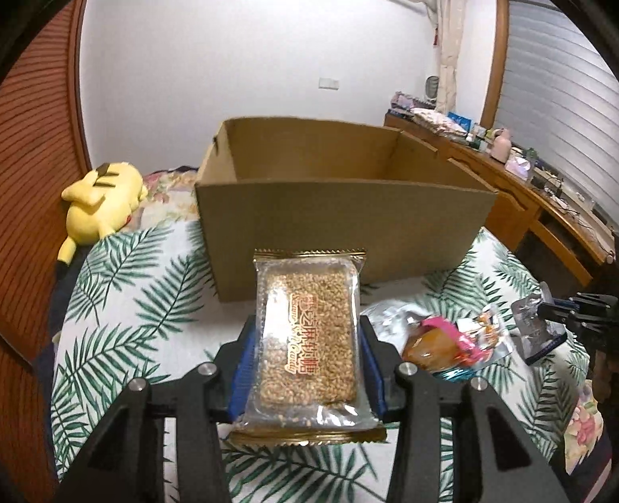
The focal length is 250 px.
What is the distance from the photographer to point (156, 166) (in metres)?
1.61

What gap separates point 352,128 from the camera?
0.37m

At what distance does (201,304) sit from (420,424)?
0.22 meters

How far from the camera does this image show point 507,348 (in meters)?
0.20

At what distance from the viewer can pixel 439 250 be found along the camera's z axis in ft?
0.85

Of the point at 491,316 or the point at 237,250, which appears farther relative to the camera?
the point at 491,316

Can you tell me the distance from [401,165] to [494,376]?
0.36 meters

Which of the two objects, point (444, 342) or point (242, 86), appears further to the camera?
point (242, 86)

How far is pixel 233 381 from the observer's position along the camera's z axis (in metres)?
0.07

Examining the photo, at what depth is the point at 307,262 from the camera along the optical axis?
131 mm

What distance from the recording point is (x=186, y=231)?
303 mm

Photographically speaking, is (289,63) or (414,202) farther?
(289,63)

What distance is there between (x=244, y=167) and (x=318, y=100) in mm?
1759

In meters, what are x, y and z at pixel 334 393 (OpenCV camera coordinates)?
(0.010, 0.059, 0.090)

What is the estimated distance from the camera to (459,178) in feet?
0.91

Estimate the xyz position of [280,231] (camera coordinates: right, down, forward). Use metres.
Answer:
(-0.022, -0.015, 0.183)

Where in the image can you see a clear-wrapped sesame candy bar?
(309, 337)

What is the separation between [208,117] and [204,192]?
1830 mm
